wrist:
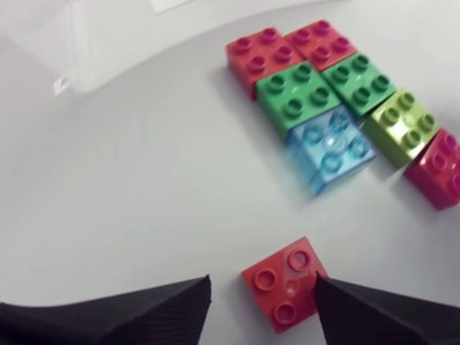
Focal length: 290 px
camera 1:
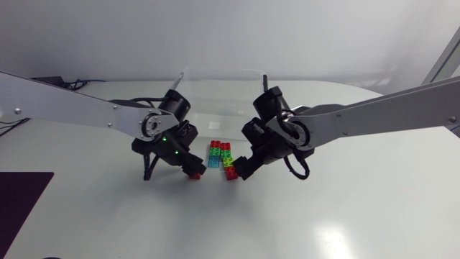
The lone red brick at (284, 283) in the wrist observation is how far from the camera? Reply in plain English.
Roughly 11.7cm from the viewpoint.
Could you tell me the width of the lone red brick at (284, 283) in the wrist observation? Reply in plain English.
3.2cm, roughly.
